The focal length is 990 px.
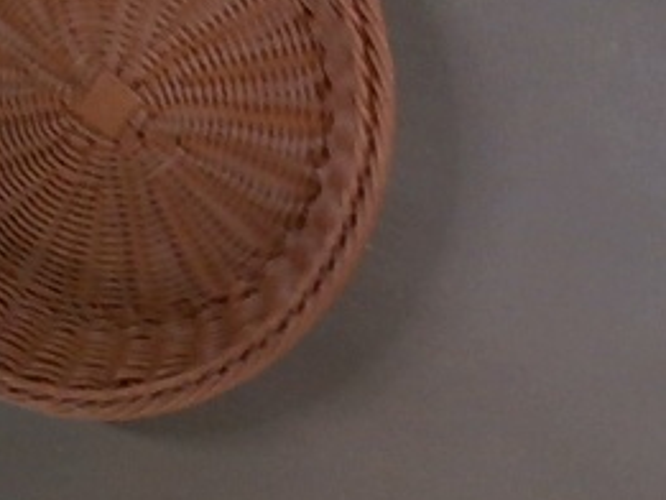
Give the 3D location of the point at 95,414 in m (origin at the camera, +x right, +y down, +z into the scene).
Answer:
(-0.113, 0.078, 0.474)

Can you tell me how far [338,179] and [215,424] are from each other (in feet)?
0.504

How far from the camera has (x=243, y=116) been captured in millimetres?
481

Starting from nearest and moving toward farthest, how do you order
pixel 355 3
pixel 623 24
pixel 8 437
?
pixel 355 3 < pixel 623 24 < pixel 8 437

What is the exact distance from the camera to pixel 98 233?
50.3 cm

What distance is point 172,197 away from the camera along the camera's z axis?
49.4cm

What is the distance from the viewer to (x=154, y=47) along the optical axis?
0.482 meters

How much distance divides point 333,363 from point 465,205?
0.104m

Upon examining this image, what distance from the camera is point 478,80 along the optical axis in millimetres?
475

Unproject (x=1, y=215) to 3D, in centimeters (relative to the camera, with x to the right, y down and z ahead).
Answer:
(-17.1, -1.8, 51.2)

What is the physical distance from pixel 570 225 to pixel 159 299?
0.206 metres

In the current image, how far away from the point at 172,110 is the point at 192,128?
0.013m

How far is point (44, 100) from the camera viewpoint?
0.499m

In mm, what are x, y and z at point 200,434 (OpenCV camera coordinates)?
(-69, 97, 521)

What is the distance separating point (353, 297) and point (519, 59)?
141 mm

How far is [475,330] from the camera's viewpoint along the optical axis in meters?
0.488

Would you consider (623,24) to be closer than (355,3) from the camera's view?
No

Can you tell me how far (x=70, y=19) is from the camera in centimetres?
49.0

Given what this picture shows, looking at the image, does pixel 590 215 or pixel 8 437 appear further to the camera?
pixel 8 437

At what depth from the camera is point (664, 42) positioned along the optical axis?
0.458 metres

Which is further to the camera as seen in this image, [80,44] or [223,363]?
[80,44]

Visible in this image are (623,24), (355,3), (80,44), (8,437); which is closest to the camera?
(355,3)

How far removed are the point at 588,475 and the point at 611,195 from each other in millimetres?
139
